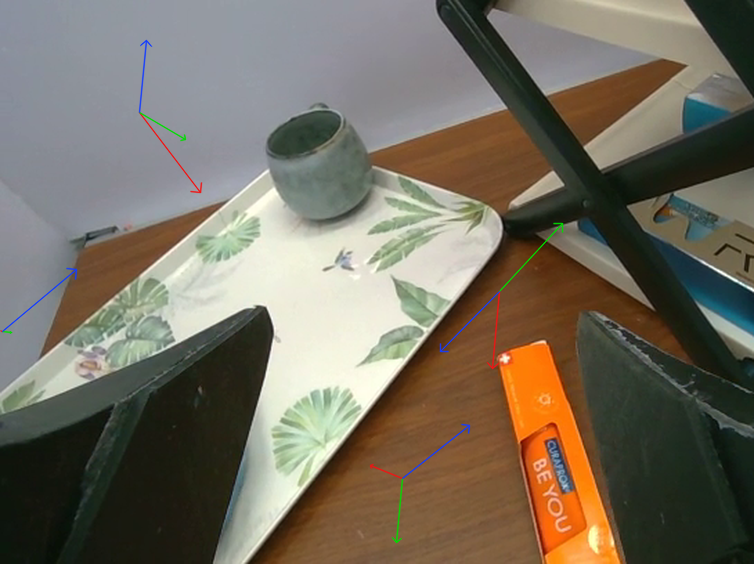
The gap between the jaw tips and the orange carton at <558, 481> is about 208 millimetres.
